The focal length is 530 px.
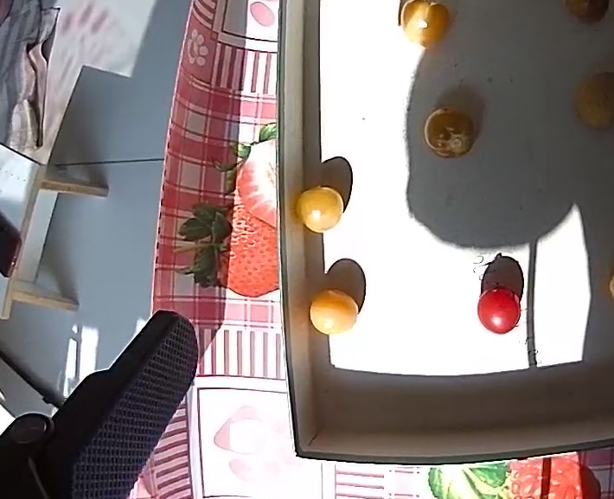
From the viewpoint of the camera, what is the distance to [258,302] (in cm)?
26.8

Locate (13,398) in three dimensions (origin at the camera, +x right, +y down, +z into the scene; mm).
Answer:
(-681, 358, 1062)

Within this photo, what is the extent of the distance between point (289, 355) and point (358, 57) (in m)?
0.151

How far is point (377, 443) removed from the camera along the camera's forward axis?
0.764ft

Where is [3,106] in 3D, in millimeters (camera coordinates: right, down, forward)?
(-757, -302, 1119)

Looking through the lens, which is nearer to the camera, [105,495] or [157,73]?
[105,495]

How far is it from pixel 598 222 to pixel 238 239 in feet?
0.574

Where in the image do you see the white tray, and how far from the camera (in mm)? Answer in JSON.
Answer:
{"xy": [316, 403], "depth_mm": 254}

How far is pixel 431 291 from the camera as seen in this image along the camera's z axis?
0.242 meters

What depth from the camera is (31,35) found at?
1.108 m

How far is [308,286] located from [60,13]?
1.158 metres

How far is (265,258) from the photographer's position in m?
0.268

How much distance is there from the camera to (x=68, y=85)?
41.33 inches

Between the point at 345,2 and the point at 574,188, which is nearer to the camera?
the point at 574,188

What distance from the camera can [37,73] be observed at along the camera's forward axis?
108.7cm

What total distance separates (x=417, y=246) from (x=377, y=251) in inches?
0.75

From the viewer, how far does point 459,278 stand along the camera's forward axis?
0.239m

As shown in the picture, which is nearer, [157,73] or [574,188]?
[574,188]
